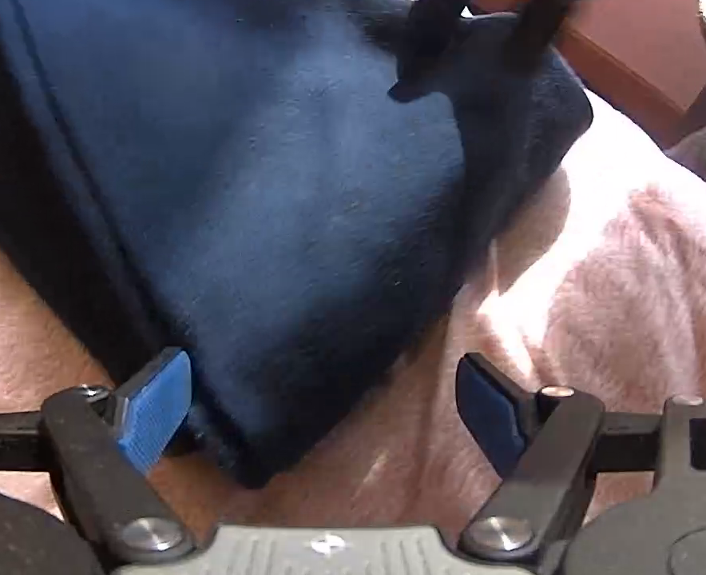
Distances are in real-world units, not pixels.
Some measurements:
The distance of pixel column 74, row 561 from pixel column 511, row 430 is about 7.8 cm.
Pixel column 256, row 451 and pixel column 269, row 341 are 3.1 cm apart.
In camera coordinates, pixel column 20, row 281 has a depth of 19.7 cm.
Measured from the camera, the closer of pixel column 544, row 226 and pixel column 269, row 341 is pixel column 269, row 341.
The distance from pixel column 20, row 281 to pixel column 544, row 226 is 18.7 cm.
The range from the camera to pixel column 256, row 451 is 15.9 cm.
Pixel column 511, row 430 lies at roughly 10.7 cm from the camera.
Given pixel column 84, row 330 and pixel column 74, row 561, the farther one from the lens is pixel column 84, row 330.
